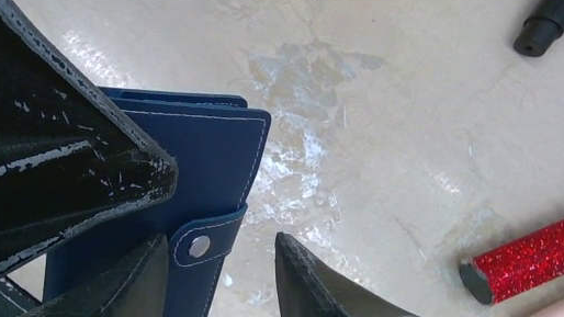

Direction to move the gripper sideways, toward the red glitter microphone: right.
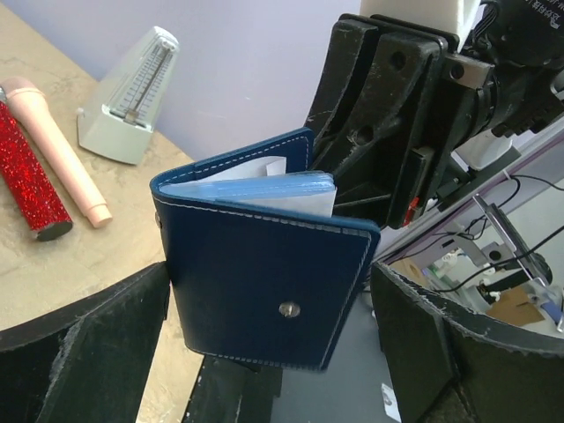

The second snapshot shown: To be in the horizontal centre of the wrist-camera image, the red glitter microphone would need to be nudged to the right.
